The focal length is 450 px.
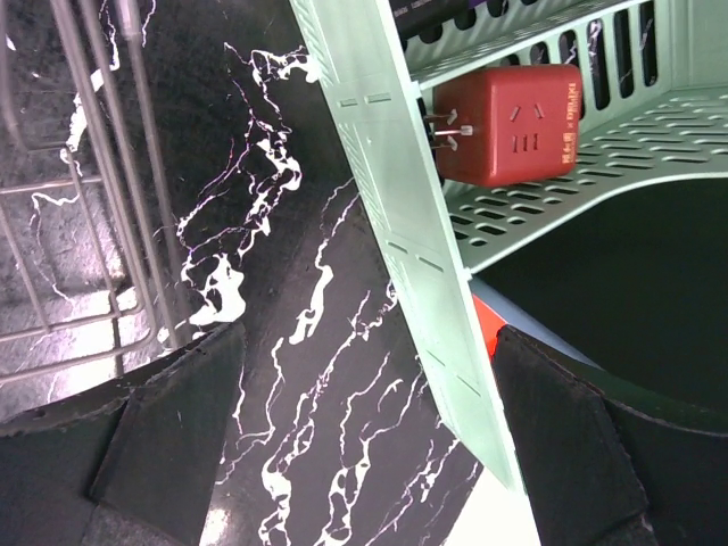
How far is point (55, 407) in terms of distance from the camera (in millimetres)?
81

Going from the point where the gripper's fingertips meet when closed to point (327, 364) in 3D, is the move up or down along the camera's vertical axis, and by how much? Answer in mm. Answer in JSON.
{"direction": "down", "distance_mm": 37}

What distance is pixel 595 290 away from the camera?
20.4 cm

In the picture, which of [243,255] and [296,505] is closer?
[243,255]

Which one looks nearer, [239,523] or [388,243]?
[388,243]

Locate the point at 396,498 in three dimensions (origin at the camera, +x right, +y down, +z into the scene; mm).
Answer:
(22, 174, 349)

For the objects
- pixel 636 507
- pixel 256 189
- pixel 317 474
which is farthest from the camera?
pixel 317 474

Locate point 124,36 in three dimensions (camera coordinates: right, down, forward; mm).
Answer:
(-109, -107, 196)

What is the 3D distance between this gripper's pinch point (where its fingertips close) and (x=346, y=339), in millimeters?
141

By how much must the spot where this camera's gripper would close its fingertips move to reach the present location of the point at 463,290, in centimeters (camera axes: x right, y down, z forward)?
(4.4, -1.4, 5.1)

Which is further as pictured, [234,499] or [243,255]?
[234,499]

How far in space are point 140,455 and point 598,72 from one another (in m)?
0.34

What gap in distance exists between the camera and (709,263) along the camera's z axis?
20.0 centimetres

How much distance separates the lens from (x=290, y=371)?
0.915ft

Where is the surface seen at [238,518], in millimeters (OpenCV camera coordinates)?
(-87, 161, 296)

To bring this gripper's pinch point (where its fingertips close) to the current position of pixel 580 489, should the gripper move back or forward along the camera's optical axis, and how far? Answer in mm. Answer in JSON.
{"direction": "back", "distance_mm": 61}

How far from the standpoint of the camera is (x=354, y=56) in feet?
0.60

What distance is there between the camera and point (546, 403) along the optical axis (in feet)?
0.34

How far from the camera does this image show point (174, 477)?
9.9cm

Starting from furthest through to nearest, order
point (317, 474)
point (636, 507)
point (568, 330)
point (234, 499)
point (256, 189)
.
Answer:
point (317, 474)
point (234, 499)
point (256, 189)
point (568, 330)
point (636, 507)

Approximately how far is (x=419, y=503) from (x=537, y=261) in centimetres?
23.9

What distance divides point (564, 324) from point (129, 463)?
6.72 inches

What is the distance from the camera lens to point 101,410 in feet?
0.26

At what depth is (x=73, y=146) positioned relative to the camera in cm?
20.1

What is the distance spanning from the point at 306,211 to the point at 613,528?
0.684 feet

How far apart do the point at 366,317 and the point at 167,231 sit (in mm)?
129

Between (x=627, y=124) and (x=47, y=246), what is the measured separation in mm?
348
